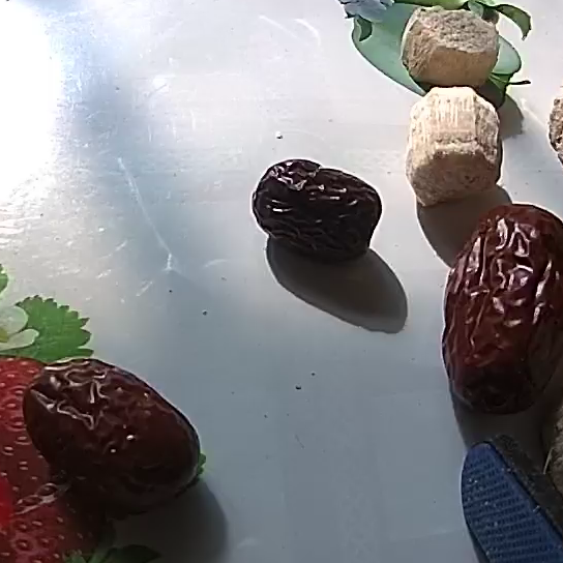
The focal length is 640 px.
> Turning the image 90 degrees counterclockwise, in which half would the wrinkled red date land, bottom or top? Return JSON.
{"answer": "bottom"}
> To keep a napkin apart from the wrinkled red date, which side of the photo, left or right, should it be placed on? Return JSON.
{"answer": "right"}
